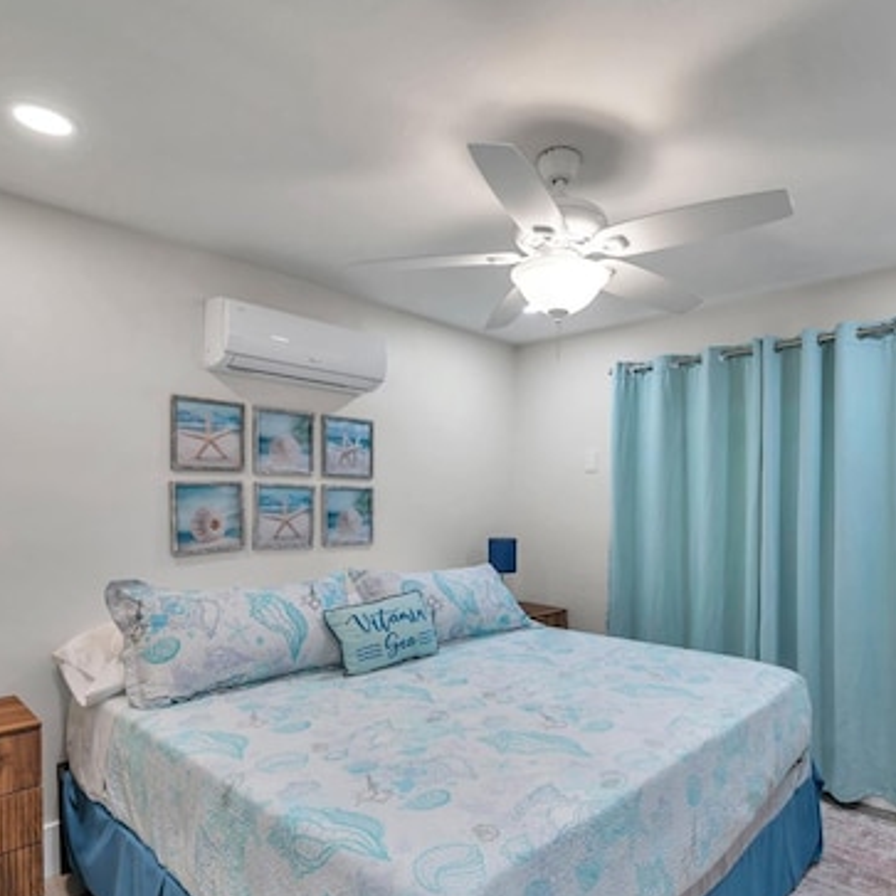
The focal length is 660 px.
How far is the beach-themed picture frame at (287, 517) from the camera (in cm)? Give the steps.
Edge pixels: (283, 483), (283, 550)
Real span ≈ 32.2 cm
Span in pixels = 550 − 483 = 67 px
Distance = focal length × real span ÷ span in pixels = 660 × 32.2 ÷ 67 = 317.2 cm
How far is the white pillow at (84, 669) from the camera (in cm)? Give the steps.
Edge pixels: (80, 632), (111, 698)
Real span ≈ 26.2 cm
Span in pixels = √((111 − 80)² + (698 − 632)²) = 73 px
Distance = focal length × real span ÷ span in pixels = 660 × 26.2 ÷ 73 = 236.9 cm
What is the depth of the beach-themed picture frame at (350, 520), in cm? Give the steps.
Edge pixels: (347, 485), (347, 547)
Real span ≈ 32.4 cm
Span in pixels = 547 − 485 = 62 px
Distance = focal length × real span ÷ span in pixels = 660 × 32.4 ÷ 62 = 344.9 cm
